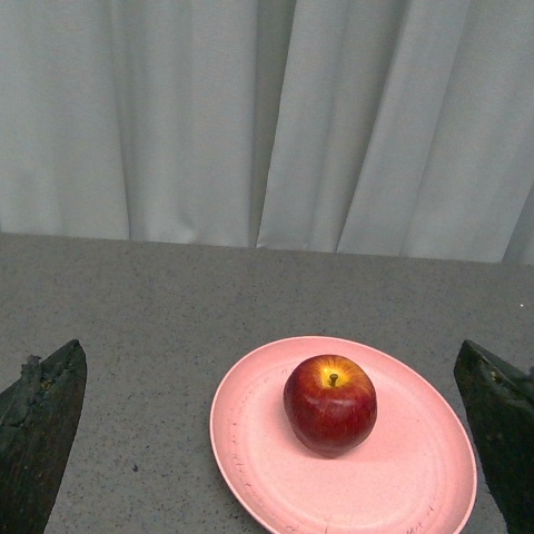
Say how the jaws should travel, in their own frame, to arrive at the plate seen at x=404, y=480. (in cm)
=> right: 14.2 centimeters, down: 27.1 centimeters and forward: 15.7 centimeters
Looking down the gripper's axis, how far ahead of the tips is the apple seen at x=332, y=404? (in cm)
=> around 17.4 centimeters
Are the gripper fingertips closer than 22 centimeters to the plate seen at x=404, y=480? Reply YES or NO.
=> NO
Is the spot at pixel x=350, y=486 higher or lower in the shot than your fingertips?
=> lower
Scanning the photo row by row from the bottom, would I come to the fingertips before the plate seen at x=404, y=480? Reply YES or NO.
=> NO
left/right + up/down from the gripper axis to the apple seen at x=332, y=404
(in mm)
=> right: 75 millimeters and down: 199 millimeters
